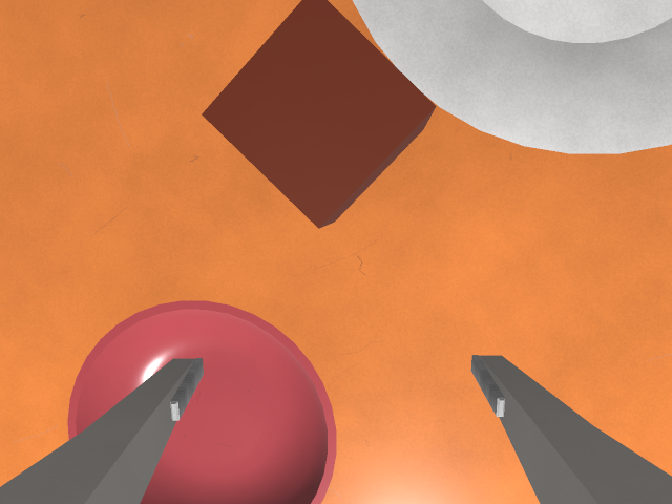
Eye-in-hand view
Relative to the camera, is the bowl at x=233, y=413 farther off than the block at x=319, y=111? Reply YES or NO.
YES
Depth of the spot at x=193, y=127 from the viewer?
The range from the camera to the spot at x=193, y=127 is 19 cm.
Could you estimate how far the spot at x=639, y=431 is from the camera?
The distance from the camera to the spot at x=639, y=431 is 19 cm.
